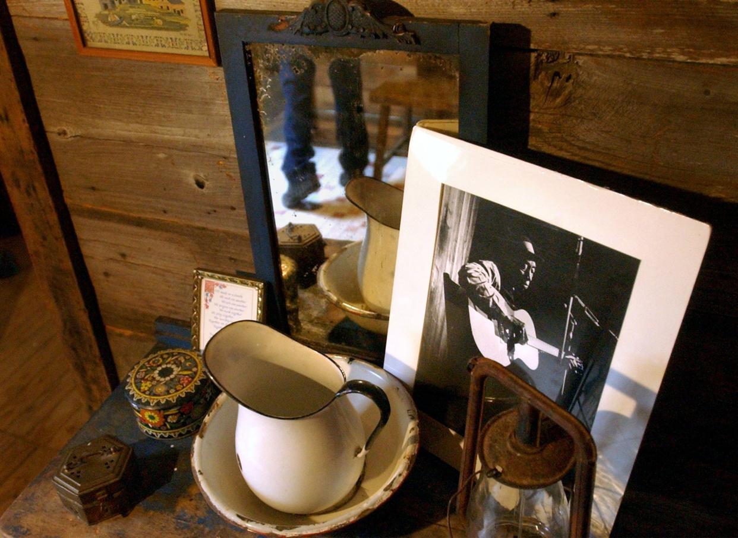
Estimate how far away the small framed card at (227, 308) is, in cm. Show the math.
Endpoints: (200, 269), (200, 352)
Physical span ≈ 13.1 cm
Span in pixels = 352 - 269 = 83 px
Focal length ≈ 610 px
Depth = focal length * physical span / span in pixels = 610 * 13.1 / 83 = 96.3 cm
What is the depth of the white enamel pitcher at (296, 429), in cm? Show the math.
Endpoints: (203, 351), (376, 439)
Physical span ≈ 22.1 cm
Span in pixels = sqrt((376 - 203)^2 + (439 - 351)^2) = 194 px
Depth = focal length * physical span / span in pixels = 610 * 22.1 / 194 = 69.5 cm
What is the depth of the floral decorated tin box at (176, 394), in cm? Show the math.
Endpoints: (124, 392), (218, 392)
Physical span ≈ 13.1 cm
Span in pixels = 218 - 124 = 94 px
Depth = focal length * physical span / span in pixels = 610 * 13.1 / 94 = 85.0 cm
